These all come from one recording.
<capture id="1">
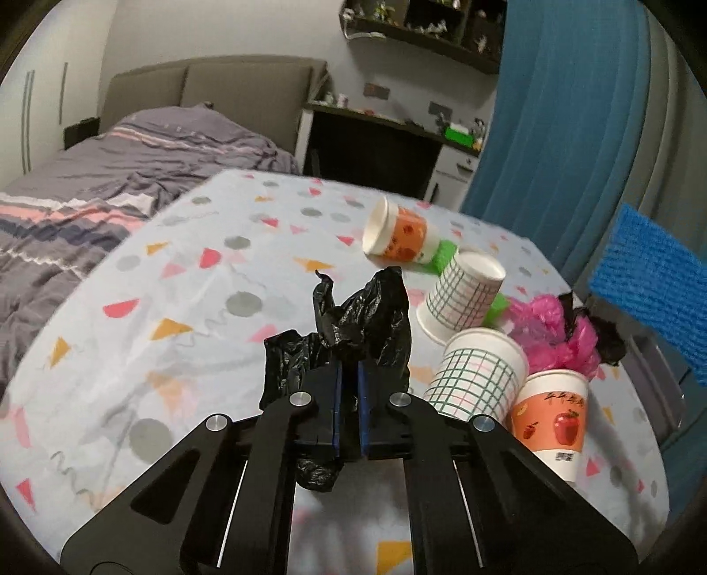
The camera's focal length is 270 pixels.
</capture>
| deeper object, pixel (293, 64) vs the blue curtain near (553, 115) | pixel (293, 64) |
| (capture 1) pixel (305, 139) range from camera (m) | 1.17 |
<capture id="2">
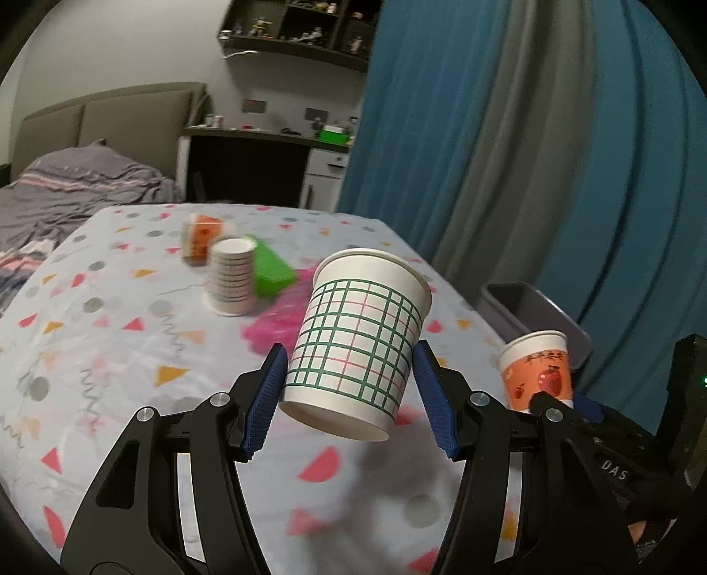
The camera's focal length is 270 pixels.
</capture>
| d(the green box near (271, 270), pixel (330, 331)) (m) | 0.26 |
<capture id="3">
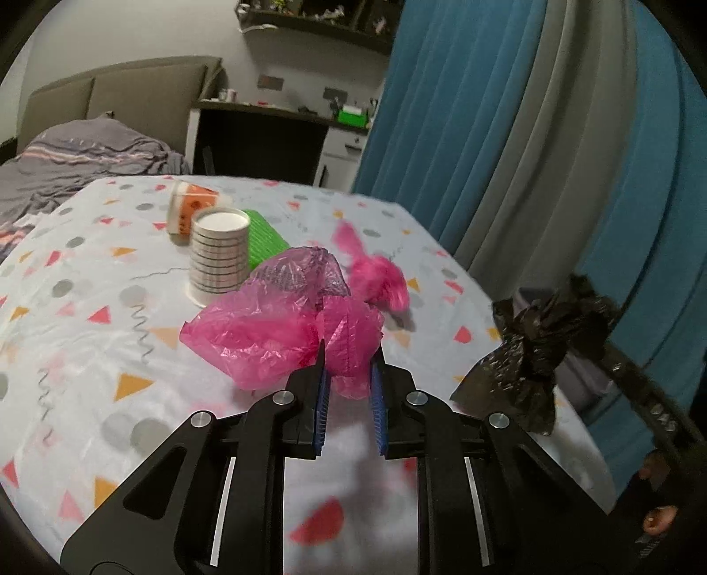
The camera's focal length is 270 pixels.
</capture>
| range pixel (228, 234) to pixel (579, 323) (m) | 0.26 |
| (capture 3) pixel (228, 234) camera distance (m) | 0.20 |
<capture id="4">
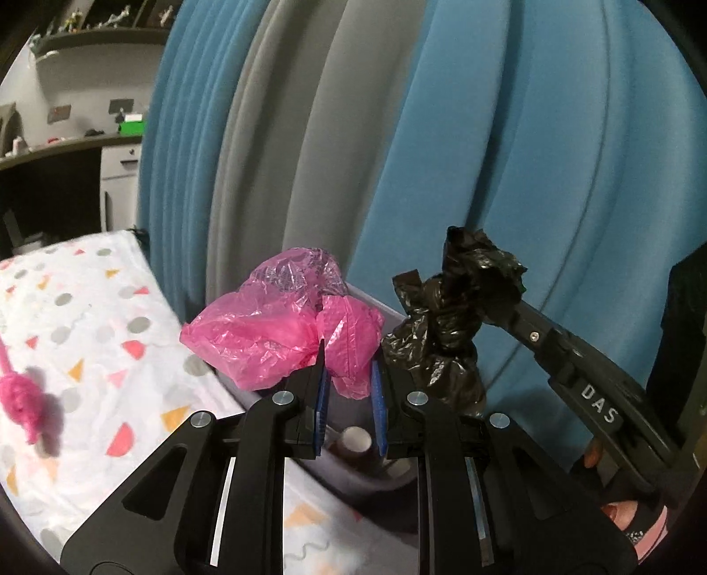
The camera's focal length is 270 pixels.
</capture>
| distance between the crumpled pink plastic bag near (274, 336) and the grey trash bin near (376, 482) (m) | 0.13 |
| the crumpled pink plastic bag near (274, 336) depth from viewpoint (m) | 0.13 |
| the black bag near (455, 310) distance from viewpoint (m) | 0.15 |
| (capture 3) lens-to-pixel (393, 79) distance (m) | 1.01 |
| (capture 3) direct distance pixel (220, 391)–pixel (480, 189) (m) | 0.67 |
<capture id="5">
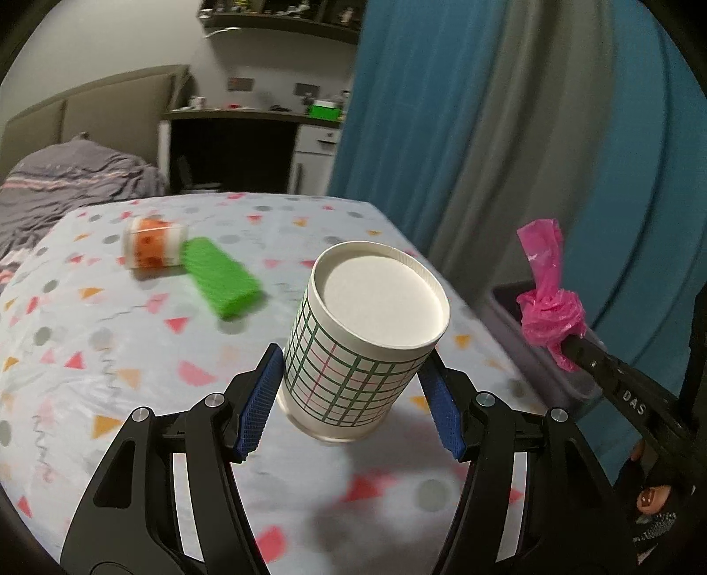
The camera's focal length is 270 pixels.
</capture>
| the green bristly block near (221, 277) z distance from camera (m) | 0.27 |
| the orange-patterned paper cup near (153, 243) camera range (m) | 0.26 |
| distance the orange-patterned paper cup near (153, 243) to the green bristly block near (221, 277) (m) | 0.10 |
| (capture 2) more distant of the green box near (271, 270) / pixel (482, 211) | pixel (482, 211) |
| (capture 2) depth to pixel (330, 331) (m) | 0.11 |
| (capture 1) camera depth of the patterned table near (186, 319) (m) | 0.19 |
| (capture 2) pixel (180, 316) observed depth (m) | 0.26 |
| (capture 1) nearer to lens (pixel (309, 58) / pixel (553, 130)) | pixel (553, 130) |
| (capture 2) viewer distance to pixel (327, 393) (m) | 0.09 |
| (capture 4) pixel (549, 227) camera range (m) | 0.22 |
